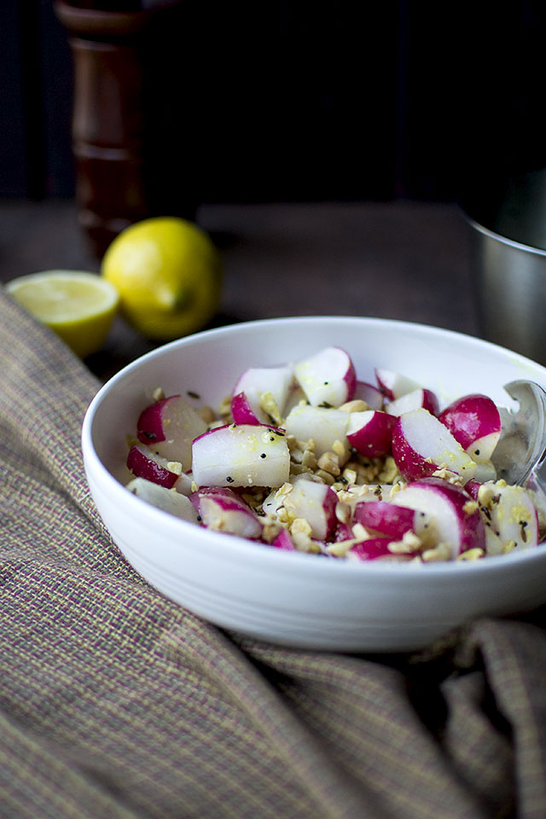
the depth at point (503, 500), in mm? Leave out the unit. 465
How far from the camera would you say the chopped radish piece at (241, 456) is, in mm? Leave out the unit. 484
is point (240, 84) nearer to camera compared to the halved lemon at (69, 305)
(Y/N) N
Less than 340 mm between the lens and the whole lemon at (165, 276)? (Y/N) N
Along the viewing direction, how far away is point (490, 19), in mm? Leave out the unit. 818
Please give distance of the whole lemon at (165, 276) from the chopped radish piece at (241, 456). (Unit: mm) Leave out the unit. 197
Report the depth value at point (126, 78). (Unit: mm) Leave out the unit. 709
